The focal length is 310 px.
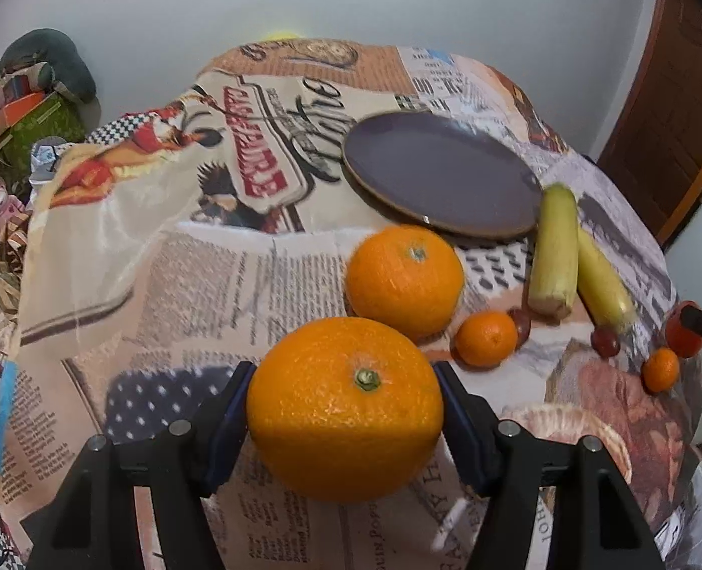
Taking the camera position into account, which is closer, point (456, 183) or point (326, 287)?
point (326, 287)

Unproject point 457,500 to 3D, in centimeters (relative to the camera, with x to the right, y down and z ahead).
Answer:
(4.7, 9.5, 10.6)

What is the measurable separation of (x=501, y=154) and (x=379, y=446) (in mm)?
320

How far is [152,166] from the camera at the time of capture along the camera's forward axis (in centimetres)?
21.1

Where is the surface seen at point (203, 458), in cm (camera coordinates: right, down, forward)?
(-3.7, 4.4, 6.3)

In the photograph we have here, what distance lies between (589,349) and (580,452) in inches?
5.88

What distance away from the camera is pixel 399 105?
1.294 ft

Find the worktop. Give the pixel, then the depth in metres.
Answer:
[225,285], 0.171 metres

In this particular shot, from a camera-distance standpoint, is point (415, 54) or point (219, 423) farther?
point (415, 54)

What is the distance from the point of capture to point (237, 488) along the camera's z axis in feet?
0.344

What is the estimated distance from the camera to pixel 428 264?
0.145 metres

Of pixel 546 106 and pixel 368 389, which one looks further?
pixel 546 106

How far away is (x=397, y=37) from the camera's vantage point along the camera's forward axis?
3.274 feet

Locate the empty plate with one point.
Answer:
(441,174)

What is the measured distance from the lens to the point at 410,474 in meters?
0.082

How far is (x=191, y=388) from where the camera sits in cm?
13.0

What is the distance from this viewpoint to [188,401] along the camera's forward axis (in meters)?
0.127

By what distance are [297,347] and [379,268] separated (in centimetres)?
6.7

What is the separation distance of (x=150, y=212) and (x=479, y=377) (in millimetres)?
253
